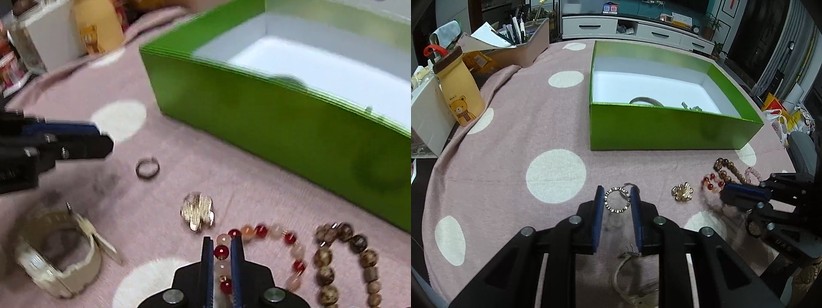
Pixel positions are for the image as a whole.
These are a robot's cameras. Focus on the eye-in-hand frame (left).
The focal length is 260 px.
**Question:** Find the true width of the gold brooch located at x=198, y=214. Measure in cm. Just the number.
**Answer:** 2.1

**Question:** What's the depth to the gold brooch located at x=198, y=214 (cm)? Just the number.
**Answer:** 16.2

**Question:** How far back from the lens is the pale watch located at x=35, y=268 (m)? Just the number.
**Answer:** 0.121

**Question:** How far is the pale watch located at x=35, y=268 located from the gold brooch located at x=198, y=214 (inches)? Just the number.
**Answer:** 4.3

